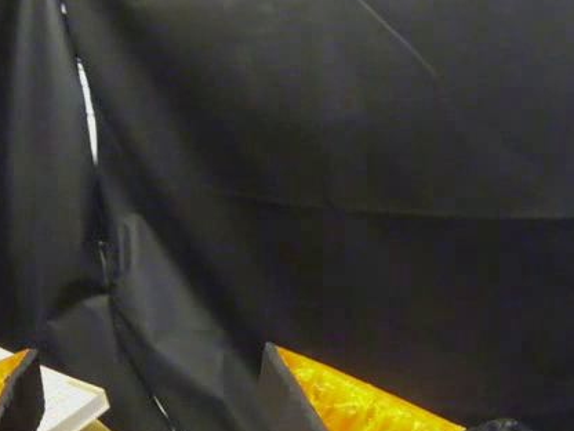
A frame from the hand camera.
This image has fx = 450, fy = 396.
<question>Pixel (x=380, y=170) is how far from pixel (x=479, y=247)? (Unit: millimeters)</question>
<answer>156 millimeters.</answer>
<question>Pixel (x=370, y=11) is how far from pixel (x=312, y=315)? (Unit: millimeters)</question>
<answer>470 millimeters.</answer>
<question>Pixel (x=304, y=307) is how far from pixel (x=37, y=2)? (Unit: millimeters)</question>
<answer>889 millimeters.</answer>
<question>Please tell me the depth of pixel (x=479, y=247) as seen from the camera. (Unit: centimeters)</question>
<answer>47.1 centimeters.</answer>
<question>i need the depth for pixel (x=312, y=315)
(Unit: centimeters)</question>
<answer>64.7 centimeters.</answer>
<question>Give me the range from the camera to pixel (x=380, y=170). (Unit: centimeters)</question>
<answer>50.5 centimeters.</answer>
